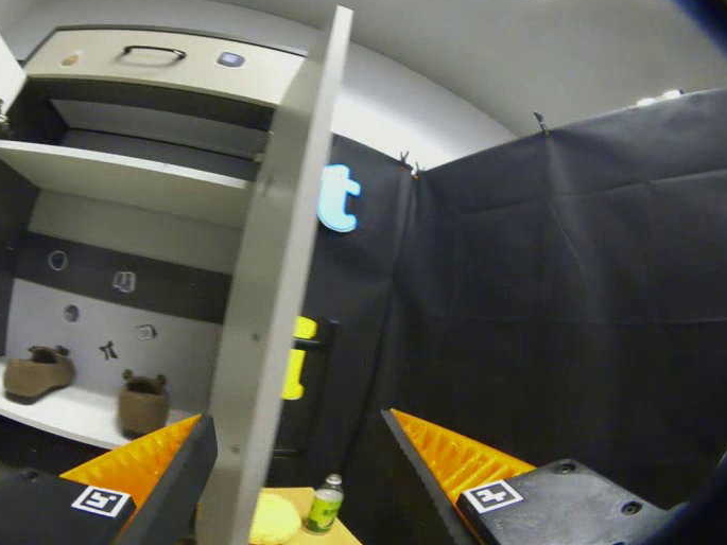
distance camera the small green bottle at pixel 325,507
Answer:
~58.2 centimetres
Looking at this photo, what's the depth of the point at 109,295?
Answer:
~54.2 centimetres
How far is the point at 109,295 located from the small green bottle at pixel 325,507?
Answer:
~71.3 centimetres
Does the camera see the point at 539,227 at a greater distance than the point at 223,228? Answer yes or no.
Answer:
yes
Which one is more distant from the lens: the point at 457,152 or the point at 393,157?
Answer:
the point at 457,152
